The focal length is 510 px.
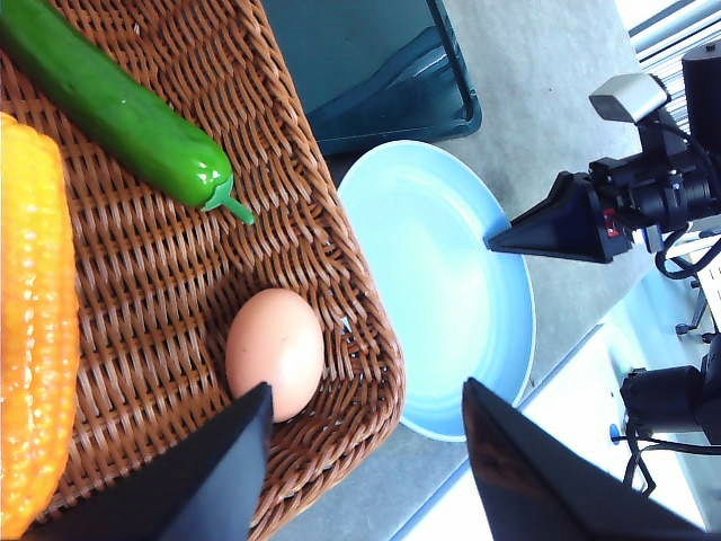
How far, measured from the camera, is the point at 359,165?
31.6 centimetres

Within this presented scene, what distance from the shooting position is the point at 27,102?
214mm

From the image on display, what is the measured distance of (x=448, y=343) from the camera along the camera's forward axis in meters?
0.371

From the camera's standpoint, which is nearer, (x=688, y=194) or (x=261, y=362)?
(x=261, y=362)

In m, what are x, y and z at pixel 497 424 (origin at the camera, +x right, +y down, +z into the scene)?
(0.024, 0.030, 0.100)

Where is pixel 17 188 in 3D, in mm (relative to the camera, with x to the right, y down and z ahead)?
(-112, -25, 161)

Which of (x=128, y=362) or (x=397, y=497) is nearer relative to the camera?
(x=128, y=362)

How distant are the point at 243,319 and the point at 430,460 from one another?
6.87 inches

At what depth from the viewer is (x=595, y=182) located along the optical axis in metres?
0.364

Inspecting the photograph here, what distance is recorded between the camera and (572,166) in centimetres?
59.4

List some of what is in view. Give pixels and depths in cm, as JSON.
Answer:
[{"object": "brownish-pink egg", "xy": [273, 351], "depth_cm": 21.8}, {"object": "brown wicker basket", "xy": [339, 259], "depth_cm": 24.6}, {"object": "yellow corn cob", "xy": [34, 317], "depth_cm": 15.8}, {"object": "green cucumber-like toy", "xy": [125, 107], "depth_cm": 21.3}]

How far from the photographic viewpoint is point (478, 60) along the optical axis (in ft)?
1.651

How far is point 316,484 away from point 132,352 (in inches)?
3.71

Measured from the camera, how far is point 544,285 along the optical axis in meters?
0.484

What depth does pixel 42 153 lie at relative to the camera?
6.70 inches

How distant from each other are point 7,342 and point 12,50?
0.127 metres

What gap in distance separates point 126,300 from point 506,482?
18.2 centimetres
